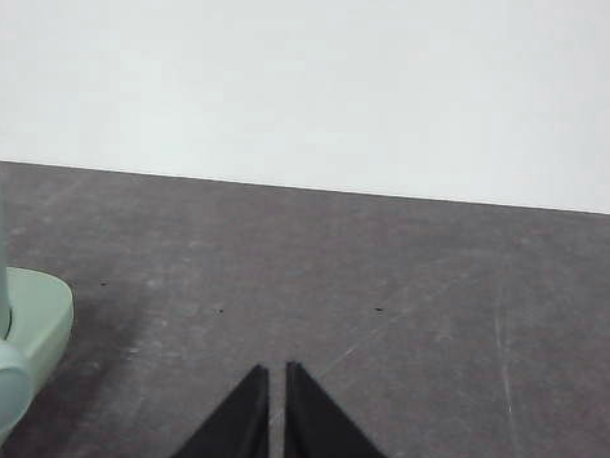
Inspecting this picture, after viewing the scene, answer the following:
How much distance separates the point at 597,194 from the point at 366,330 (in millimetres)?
441

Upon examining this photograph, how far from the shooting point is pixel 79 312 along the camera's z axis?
1.403ft

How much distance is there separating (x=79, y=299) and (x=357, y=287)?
231 mm

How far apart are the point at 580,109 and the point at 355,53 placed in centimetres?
26.7

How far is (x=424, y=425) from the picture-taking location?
353 mm

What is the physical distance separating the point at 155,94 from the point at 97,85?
7.2cm

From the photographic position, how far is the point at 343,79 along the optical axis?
2.269 feet

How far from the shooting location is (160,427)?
327 mm

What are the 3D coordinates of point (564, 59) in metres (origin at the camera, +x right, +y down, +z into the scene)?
(0.288, -0.188, 0.673)

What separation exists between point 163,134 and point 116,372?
41.9cm

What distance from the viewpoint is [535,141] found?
712 millimetres

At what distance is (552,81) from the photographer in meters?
0.684

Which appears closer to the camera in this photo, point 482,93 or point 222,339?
point 222,339

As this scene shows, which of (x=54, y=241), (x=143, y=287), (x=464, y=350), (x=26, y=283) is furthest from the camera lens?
(x=54, y=241)

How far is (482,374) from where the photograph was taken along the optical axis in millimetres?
407

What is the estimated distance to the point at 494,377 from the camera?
0.407 meters

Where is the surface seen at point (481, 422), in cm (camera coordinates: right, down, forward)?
(10.8, 11.9, 36.1)

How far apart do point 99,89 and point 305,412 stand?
69.0 cm

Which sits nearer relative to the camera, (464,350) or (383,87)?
(464,350)

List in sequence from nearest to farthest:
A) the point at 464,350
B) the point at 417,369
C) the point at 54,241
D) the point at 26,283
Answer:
the point at 26,283 < the point at 417,369 < the point at 464,350 < the point at 54,241

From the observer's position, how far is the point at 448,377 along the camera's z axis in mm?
400

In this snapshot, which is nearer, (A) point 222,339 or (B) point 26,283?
(B) point 26,283

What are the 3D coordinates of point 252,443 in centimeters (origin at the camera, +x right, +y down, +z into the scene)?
(-0.8, 3.4, 9.1)
